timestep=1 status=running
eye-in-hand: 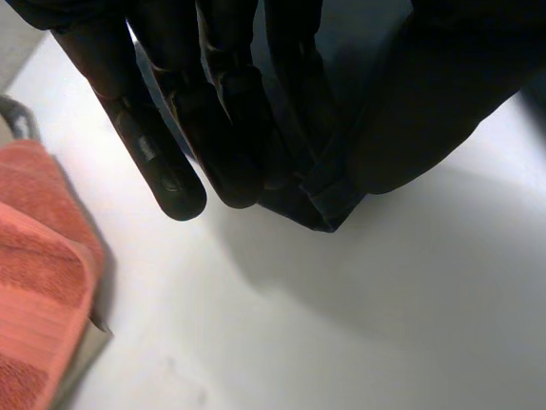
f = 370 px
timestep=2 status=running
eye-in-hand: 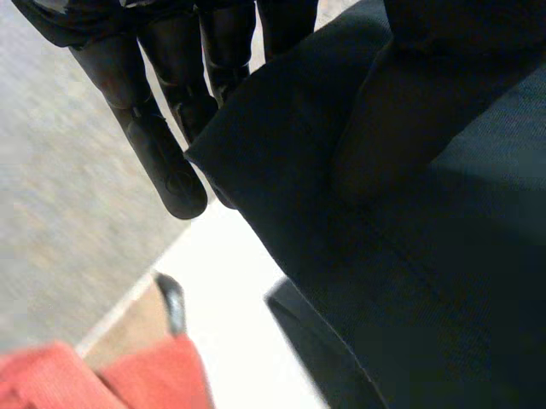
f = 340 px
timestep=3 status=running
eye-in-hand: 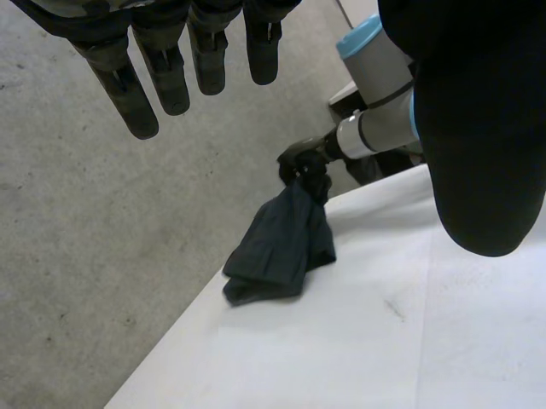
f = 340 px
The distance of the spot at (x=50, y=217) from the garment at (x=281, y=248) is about 43 centimetres.
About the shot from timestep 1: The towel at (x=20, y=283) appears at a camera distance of 21 centimetres.
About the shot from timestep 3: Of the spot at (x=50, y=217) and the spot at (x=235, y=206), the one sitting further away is the spot at (x=235, y=206).
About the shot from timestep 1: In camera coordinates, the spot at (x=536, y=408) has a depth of 10 centimetres.
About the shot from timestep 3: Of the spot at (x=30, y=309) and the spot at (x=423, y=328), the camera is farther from the spot at (x=30, y=309).
